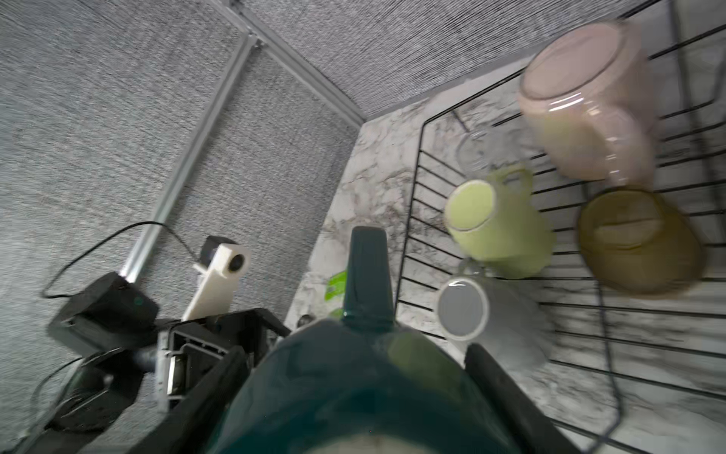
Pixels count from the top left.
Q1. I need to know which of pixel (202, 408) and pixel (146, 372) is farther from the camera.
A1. The farther one is pixel (146, 372).

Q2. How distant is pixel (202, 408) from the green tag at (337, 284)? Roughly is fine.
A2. I get 525 mm.

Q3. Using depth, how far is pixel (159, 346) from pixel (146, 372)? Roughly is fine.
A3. 92 mm

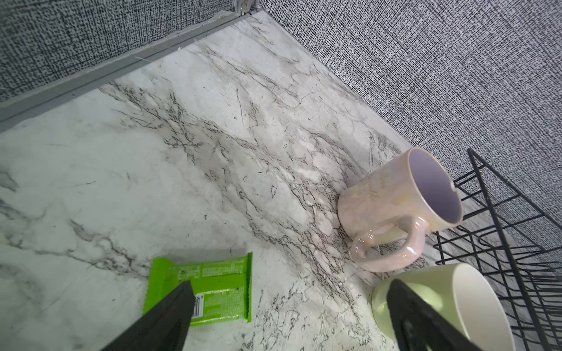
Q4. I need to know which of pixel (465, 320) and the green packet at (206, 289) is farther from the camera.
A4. The farther one is pixel (465, 320).

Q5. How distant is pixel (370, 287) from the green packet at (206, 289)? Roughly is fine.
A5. I get 204 mm.

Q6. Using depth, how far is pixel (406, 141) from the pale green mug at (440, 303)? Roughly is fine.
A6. 402 mm

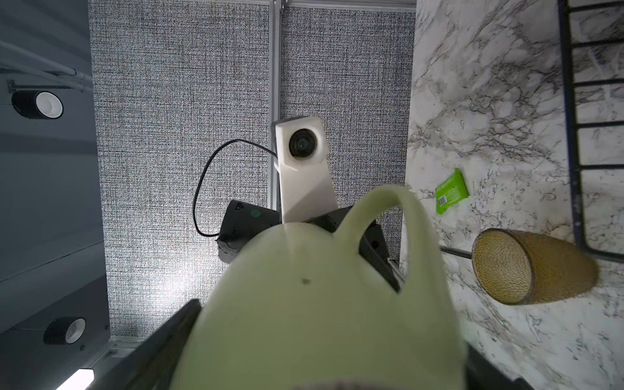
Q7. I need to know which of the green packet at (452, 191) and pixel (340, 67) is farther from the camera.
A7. The farther one is pixel (340, 67).

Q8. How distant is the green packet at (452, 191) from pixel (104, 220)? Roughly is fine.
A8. I get 953 mm.

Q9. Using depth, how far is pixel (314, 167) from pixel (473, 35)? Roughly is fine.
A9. 427 mm

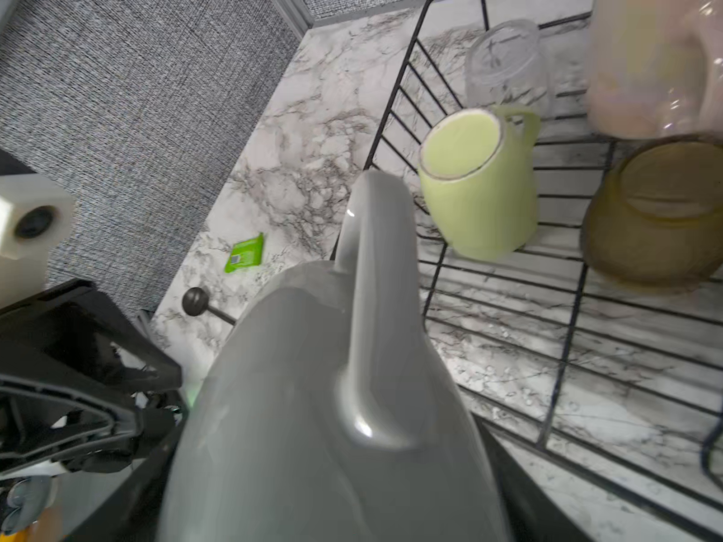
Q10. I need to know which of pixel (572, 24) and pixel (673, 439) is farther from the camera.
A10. The farther one is pixel (572, 24).

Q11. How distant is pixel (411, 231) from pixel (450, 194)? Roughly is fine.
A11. I get 161 mm.

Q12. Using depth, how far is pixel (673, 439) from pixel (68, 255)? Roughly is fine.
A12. 827 mm

